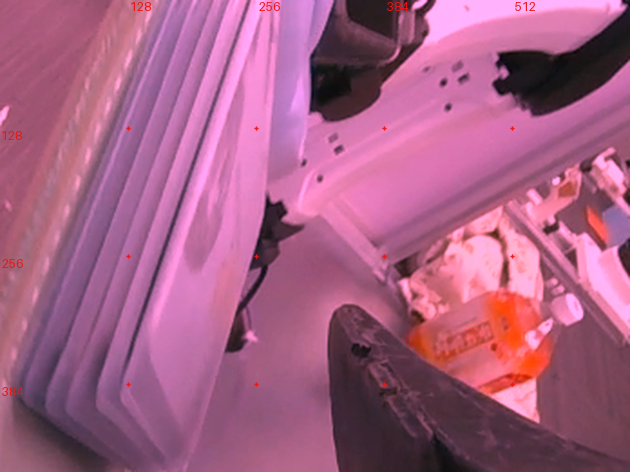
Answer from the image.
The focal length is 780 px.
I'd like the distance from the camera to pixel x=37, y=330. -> The camera is 7.2 cm from pixel x=37, y=330.
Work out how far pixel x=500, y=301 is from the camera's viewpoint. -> Around 89.5 cm.
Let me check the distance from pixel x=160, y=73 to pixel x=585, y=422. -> Best guess: 401.2 cm.
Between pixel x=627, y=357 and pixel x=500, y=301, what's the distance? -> Estimated: 419.1 cm.
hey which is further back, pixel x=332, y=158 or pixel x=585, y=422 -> Pixel x=585, y=422.
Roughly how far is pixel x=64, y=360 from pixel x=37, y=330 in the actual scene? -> I get 0.4 cm.
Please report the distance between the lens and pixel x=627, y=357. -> Maybe 473.4 cm.
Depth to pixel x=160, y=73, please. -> Maybe 8.5 cm.
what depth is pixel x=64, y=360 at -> 7.3 cm.
